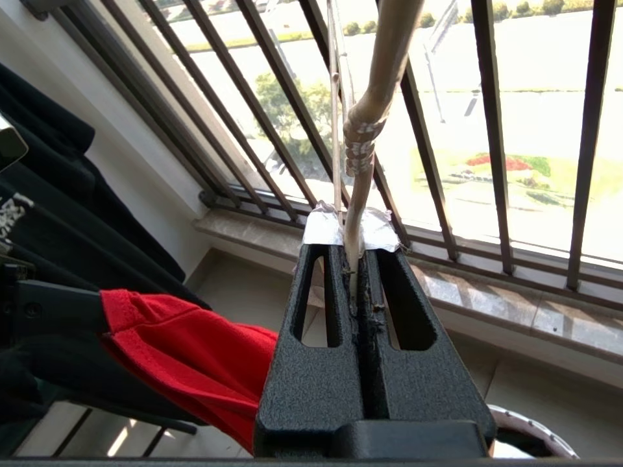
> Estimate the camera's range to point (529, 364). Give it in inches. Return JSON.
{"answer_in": 43.1}
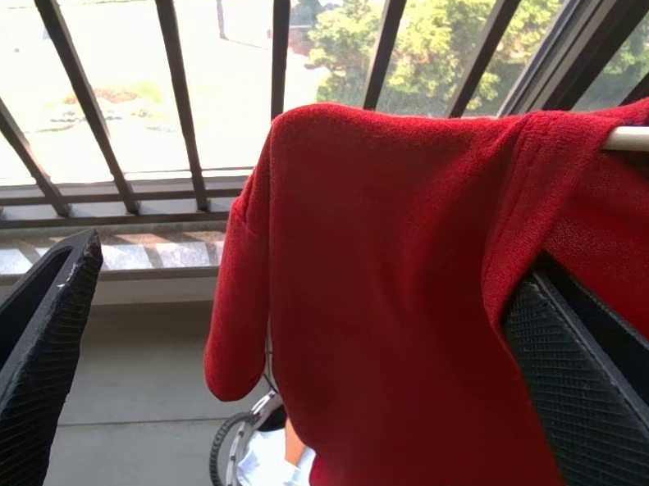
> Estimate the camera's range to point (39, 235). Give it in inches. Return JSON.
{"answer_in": 37.3}
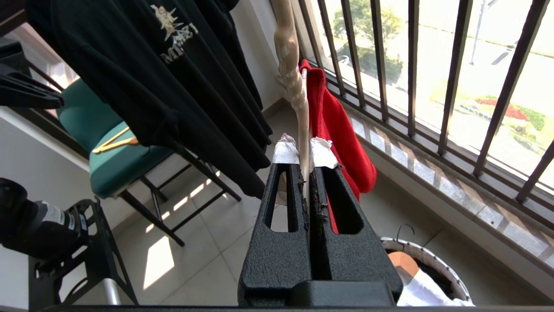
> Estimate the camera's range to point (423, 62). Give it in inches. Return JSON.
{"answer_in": 32.5}
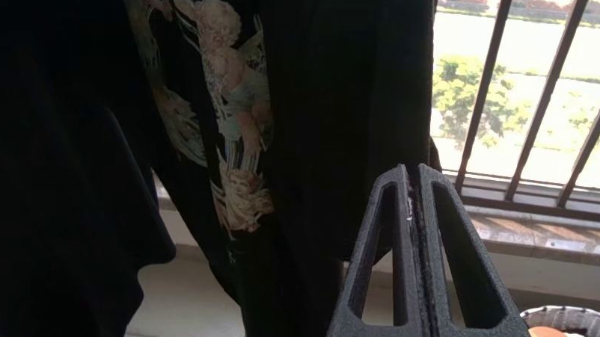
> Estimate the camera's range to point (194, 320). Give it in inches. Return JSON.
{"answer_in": 53.7}
